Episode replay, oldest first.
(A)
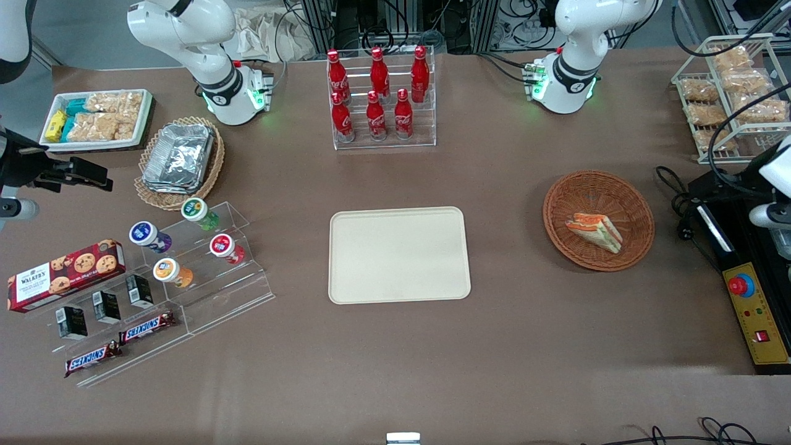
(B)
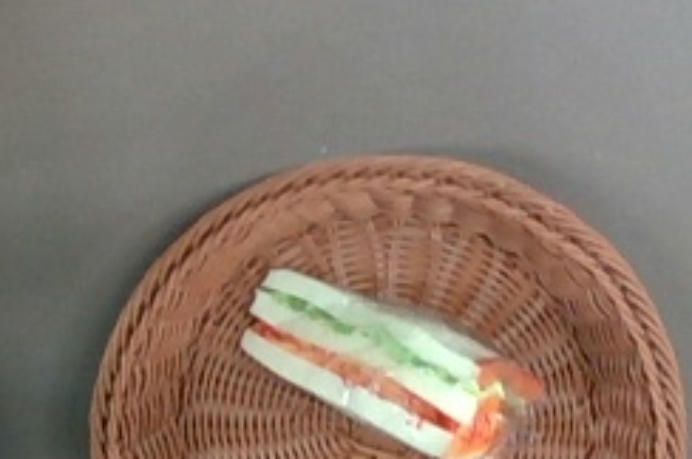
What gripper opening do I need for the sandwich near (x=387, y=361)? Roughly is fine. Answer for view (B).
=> 5 centimetres, roughly.
